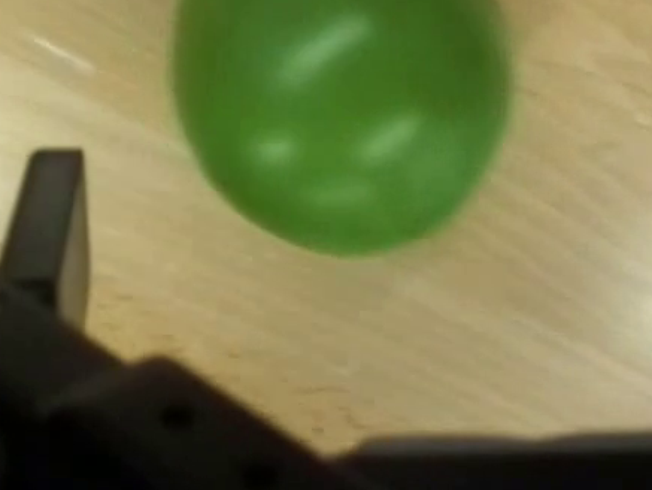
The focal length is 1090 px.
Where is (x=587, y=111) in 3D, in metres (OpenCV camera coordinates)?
(0.056, -0.029, 0.243)

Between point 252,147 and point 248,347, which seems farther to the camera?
point 248,347

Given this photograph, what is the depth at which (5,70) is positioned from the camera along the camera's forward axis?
246 millimetres

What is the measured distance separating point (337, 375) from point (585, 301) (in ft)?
0.202

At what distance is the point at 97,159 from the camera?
0.834 ft

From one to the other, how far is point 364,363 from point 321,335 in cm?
1.3

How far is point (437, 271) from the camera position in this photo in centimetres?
26.2

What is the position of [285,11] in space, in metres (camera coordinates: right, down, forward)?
(-0.007, -0.038, 0.176)

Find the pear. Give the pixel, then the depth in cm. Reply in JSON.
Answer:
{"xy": [337, 51], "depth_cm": 17.6}

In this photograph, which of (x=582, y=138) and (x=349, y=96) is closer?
(x=349, y=96)

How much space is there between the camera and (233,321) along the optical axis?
0.890 feet

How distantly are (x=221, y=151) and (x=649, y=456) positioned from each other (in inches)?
4.21

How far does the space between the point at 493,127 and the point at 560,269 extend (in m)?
0.075

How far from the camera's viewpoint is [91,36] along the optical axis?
241 millimetres

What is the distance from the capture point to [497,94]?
0.194 m

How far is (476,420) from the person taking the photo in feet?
0.913

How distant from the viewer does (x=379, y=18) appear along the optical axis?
17.7 cm
